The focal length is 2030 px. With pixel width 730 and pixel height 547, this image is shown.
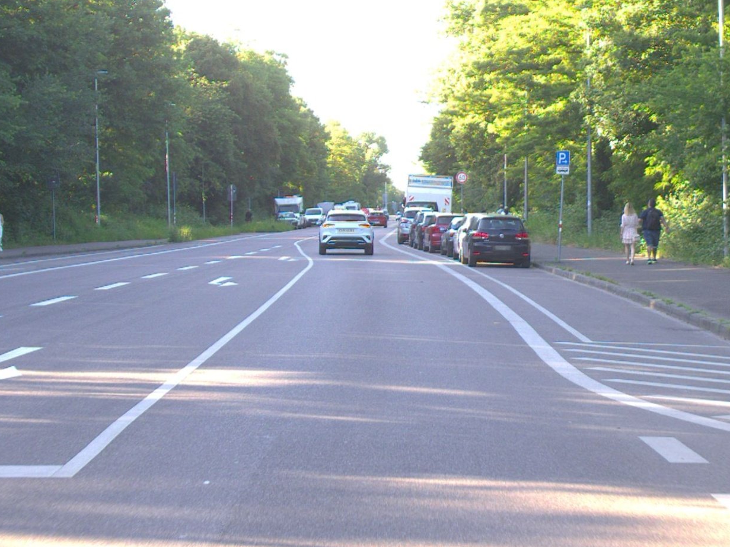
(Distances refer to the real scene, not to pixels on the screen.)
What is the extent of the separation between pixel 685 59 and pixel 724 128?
44.6ft

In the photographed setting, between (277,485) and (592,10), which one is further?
(592,10)

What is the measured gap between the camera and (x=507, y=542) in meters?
9.57

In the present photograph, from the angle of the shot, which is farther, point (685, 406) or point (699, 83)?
point (699, 83)

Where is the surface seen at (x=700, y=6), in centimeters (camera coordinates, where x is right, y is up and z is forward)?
(926, 734, 5580)

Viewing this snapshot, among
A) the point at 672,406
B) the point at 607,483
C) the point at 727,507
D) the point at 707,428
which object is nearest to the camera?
the point at 727,507

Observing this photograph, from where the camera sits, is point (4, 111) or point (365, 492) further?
point (4, 111)

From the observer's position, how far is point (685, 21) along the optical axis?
205ft

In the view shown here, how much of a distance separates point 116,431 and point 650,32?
5143cm

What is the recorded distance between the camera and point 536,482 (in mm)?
11553

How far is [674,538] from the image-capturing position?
9.62m

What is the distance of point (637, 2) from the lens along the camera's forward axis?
72.9 m

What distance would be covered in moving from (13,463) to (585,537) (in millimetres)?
4030

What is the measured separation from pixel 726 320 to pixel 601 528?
19115 mm

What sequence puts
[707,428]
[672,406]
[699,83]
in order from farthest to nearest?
[699,83] → [672,406] → [707,428]

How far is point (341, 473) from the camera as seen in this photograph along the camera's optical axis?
1199cm

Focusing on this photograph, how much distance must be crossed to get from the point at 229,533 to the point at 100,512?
35.0 inches

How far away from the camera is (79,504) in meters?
10.5

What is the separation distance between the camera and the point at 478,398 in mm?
16438

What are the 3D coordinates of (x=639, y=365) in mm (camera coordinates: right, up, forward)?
(2860, -950, 21103)

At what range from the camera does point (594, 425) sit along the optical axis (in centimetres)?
1487

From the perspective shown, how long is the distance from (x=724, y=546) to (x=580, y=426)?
17.1 feet

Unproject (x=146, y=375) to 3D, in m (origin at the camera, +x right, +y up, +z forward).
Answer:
(-1.97, -0.91, 18.36)
